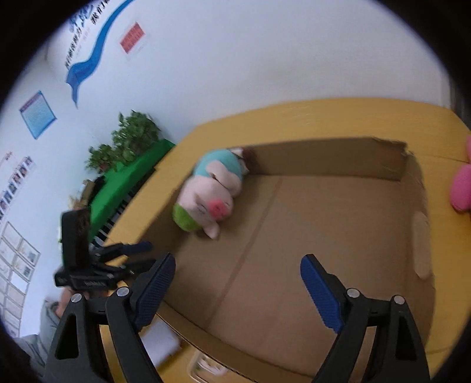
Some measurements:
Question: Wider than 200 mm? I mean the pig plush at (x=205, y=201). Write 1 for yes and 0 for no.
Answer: 0

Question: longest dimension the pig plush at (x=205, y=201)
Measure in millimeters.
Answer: Somewhere around 177 mm.

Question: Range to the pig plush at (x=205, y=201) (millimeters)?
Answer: It's about 300 mm away.

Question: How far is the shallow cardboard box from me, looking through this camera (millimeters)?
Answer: About 263 mm from the camera.

